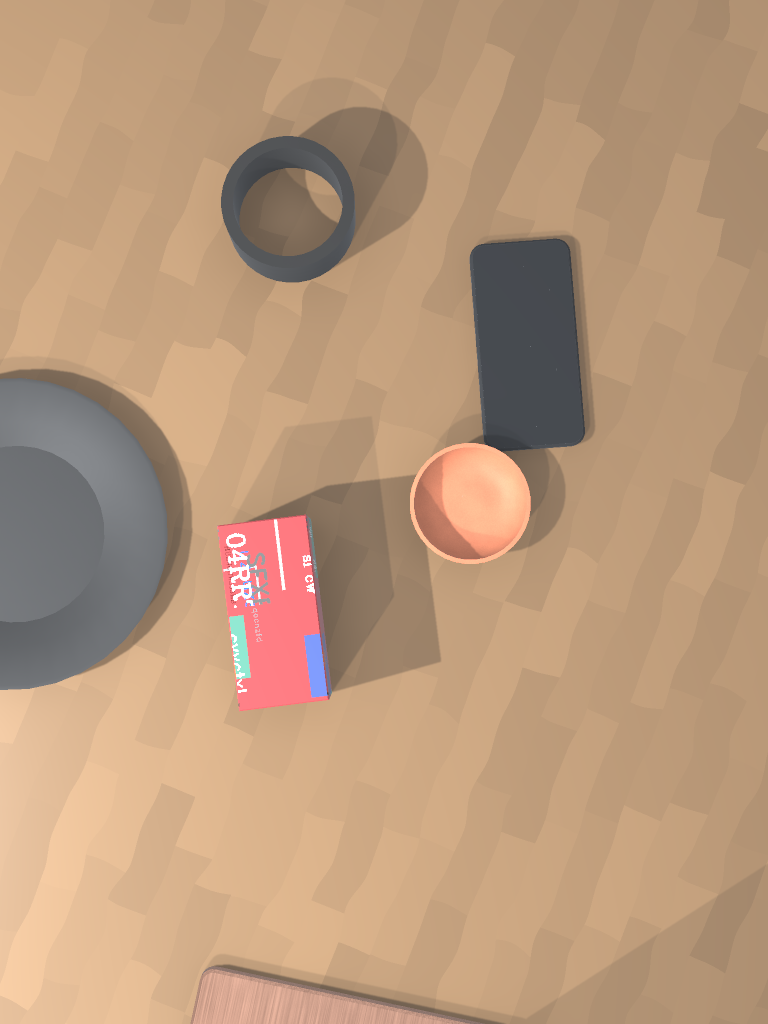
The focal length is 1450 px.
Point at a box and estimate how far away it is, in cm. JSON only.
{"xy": [274, 612], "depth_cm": 96.6}
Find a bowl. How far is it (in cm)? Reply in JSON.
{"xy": [470, 503], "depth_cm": 103.8}
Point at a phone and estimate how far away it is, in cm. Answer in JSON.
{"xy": [527, 345], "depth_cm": 104.0}
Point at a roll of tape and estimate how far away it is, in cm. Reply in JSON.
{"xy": [272, 161], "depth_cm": 103.0}
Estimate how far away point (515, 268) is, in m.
1.043
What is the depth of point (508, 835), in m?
1.030
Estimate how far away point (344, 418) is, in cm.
104.4
